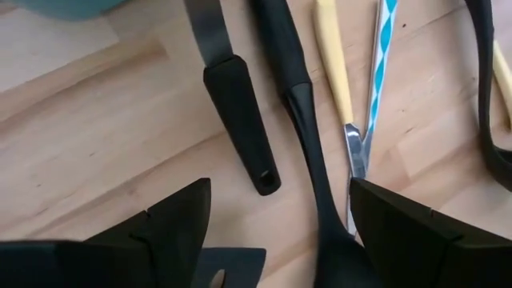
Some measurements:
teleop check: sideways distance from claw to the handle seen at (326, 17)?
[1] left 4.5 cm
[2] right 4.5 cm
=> 2
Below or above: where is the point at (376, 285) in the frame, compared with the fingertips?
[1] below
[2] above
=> 1
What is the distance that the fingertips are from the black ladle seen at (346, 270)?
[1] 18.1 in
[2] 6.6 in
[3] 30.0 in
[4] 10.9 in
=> 2
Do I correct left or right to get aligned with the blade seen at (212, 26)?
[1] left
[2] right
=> 1
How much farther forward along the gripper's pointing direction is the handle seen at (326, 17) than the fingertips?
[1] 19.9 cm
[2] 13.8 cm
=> 2
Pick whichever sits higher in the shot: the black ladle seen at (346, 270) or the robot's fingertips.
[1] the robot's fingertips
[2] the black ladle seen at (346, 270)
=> 1
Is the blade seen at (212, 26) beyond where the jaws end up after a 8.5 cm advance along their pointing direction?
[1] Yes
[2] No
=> 2
